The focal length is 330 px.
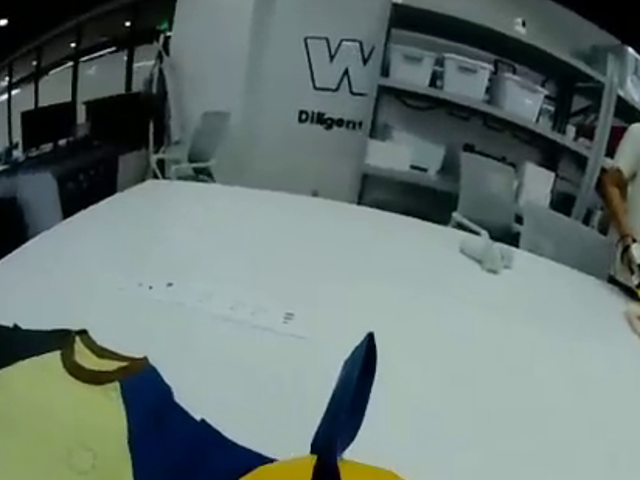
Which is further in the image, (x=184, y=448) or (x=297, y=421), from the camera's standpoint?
(x=297, y=421)

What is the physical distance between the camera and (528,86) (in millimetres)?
1526

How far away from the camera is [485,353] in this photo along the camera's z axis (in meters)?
0.42

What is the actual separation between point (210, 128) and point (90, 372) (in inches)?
82.97

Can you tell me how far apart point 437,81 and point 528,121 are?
601 millimetres

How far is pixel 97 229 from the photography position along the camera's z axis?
0.65 metres

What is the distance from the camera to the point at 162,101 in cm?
217.0

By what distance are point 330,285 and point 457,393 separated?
269 millimetres

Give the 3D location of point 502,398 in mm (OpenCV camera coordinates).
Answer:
(240, 193, 341)

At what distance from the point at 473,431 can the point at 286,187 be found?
2.55 meters

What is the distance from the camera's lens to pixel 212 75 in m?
2.17

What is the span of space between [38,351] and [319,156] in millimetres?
2444

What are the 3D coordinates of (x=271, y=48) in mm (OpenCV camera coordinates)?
(-374, -1562, 2302)

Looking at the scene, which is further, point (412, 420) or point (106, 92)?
point (106, 92)

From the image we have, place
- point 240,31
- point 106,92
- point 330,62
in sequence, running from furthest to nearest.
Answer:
1. point 106,92
2. point 330,62
3. point 240,31

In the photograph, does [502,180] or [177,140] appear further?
[177,140]

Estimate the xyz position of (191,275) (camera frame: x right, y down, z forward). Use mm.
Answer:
(-211, 53, 511)

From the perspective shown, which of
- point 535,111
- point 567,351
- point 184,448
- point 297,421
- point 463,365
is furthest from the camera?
point 535,111

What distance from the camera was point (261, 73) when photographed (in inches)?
94.32

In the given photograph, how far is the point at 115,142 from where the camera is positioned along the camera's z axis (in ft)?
7.01

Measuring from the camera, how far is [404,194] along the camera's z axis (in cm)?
238.4

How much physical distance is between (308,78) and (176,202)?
6.351 ft

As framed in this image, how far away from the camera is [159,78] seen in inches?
82.87
